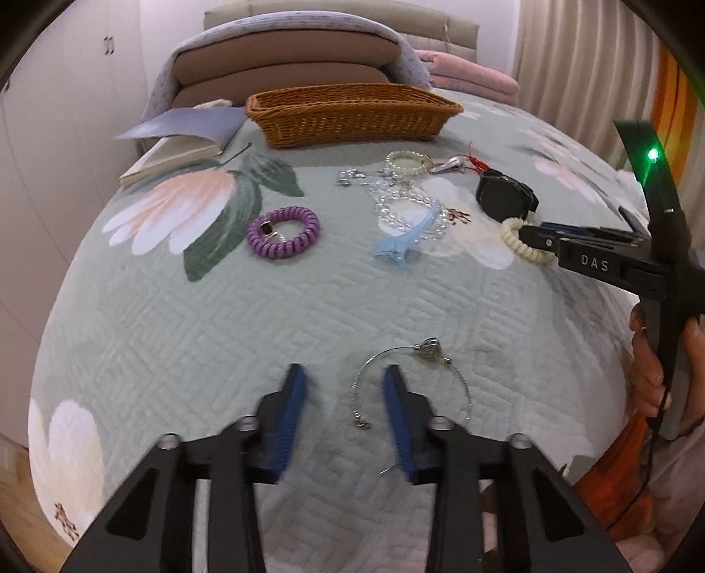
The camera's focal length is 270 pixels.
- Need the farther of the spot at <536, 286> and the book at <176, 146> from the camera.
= book at <176, 146>
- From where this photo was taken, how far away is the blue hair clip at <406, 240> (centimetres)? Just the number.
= 17.0
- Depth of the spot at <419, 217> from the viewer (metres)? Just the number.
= 0.206
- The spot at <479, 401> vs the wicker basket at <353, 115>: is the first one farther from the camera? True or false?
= False
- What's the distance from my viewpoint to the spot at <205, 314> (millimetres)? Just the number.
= 144
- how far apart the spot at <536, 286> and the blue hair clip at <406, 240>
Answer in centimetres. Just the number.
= 10.6
